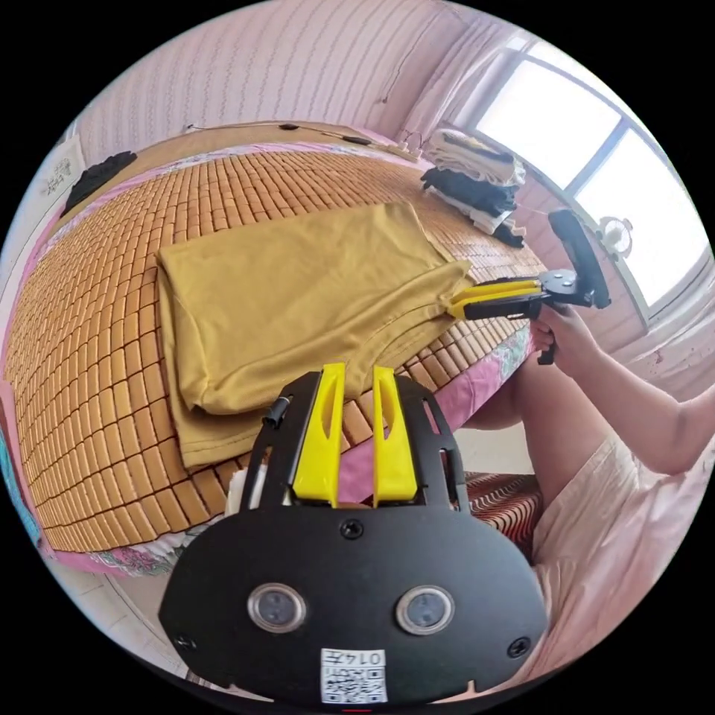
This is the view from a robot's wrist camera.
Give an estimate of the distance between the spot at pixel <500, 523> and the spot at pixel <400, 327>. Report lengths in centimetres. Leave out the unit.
32.1
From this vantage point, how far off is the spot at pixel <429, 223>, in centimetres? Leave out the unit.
45.4
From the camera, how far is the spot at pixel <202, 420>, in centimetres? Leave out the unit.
16.1
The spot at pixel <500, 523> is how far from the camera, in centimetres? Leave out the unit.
20.6
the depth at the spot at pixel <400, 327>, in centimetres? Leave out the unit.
26.7
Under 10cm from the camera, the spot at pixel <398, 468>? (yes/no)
Yes.
